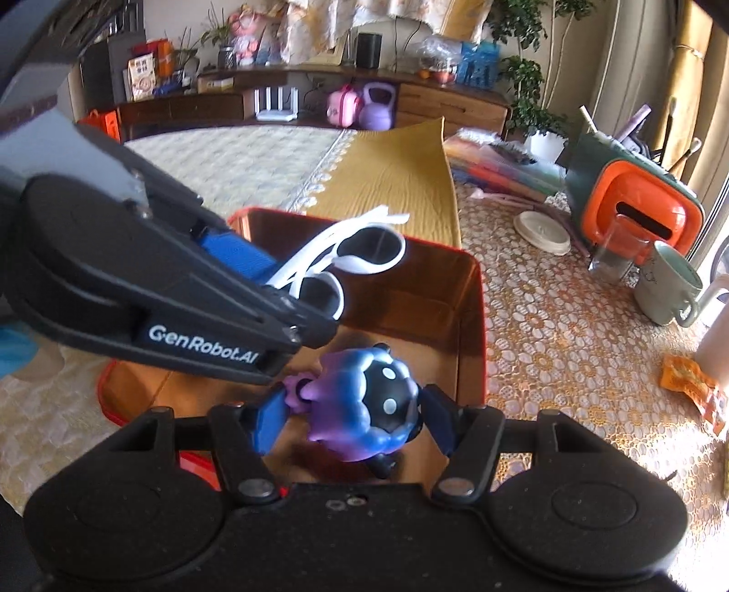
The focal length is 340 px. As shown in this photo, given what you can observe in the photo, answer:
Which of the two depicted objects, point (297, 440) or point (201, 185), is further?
point (201, 185)

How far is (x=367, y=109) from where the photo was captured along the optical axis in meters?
1.459

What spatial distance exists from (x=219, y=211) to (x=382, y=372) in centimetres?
31.4

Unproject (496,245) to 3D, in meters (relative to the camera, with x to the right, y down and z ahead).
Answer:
(0.156, -0.074, 0.357)

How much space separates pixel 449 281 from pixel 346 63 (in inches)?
72.97

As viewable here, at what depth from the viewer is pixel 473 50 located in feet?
4.206

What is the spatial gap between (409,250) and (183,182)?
0.354 m

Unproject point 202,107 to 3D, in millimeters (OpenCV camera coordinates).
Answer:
(-926, -1206, 1593)

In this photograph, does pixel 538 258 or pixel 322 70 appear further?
pixel 322 70

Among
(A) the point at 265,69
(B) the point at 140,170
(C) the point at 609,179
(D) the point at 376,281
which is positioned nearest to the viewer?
(B) the point at 140,170

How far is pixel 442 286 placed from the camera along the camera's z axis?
249 mm

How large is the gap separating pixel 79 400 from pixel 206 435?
19.3cm

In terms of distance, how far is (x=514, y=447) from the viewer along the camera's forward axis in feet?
0.264

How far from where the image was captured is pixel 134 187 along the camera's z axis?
9.8 cm

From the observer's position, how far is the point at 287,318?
0.368ft

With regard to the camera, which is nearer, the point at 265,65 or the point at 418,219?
the point at 418,219

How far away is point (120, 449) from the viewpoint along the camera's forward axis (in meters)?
0.063

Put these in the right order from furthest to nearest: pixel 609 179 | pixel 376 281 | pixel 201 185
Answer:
pixel 201 185 > pixel 609 179 > pixel 376 281

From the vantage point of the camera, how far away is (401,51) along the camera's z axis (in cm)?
144.3

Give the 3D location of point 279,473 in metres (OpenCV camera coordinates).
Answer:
(-0.045, 0.092, 0.173)

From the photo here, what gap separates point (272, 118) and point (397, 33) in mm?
851

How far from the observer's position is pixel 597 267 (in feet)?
1.109

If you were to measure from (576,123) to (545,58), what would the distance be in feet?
1.169
